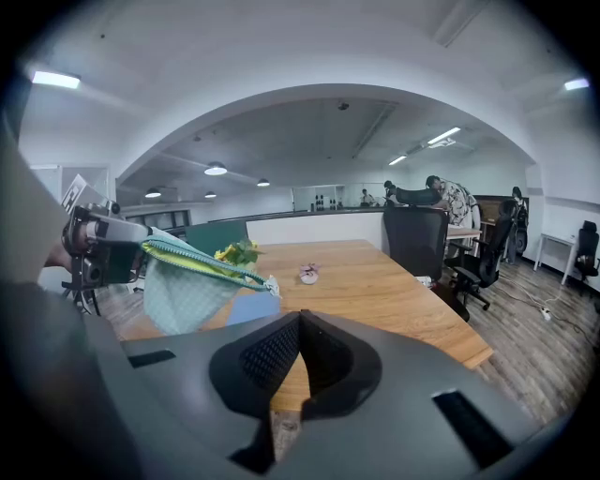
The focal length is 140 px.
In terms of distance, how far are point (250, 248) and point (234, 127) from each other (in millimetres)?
3338

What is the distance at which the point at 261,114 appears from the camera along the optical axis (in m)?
2.245

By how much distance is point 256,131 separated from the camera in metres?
2.740

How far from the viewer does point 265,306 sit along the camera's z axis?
387 millimetres

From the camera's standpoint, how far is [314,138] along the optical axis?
3401 millimetres

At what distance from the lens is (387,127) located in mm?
2834

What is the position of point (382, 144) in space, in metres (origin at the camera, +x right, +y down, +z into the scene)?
(2.722, -3.209, 3.787)

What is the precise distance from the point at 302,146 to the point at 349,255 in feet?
13.577

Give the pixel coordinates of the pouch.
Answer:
[188, 287]

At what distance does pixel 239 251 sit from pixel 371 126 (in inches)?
172.74

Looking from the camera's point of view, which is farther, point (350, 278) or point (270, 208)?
point (270, 208)

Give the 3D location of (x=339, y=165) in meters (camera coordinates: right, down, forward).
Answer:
(1.446, -2.829, 4.813)

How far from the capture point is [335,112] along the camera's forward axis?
2453 mm

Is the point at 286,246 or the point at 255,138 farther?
the point at 255,138

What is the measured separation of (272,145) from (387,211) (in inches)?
146.98

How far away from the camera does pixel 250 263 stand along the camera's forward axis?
0.565m

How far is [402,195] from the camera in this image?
0.892 metres

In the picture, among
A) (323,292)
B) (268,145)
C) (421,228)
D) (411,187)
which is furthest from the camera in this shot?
(411,187)
